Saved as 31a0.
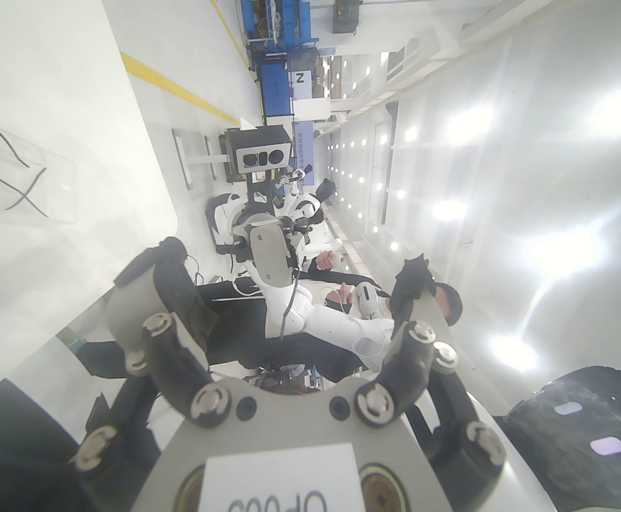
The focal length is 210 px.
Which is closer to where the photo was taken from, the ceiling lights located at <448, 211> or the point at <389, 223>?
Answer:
ceiling lights located at <448, 211>
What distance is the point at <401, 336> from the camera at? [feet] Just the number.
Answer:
0.3
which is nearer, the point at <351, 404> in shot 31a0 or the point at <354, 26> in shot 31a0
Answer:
point at <351, 404> in shot 31a0
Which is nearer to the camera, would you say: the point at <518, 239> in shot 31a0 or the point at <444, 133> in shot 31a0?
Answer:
point at <518, 239> in shot 31a0
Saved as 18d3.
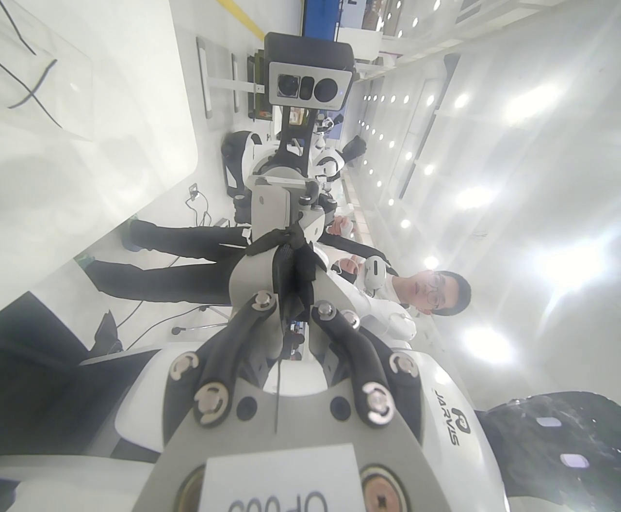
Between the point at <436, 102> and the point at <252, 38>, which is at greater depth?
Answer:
point at <436, 102>
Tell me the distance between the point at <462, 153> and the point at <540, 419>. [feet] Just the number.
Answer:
19.2
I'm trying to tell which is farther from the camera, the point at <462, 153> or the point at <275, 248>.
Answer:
point at <462, 153>
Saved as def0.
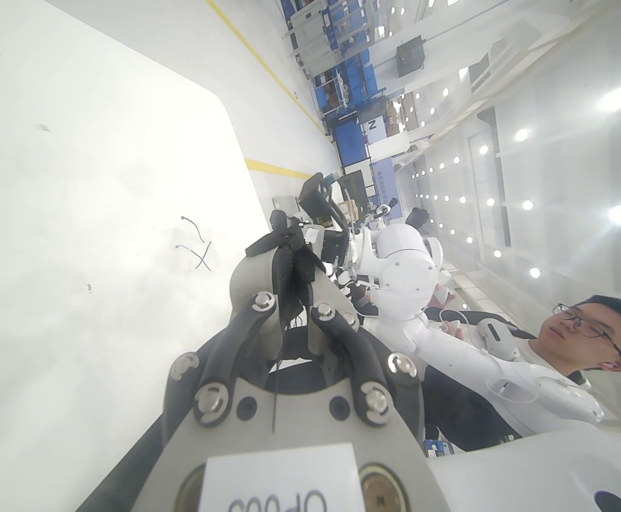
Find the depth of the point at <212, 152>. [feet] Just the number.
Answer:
1.8
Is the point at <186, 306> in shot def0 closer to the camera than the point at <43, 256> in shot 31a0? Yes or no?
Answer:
no
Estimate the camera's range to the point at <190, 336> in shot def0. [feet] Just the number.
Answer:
1.3
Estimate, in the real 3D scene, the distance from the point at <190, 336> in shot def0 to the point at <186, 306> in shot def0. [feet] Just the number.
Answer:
0.2
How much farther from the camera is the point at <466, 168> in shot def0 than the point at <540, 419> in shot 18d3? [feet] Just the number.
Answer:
17.4
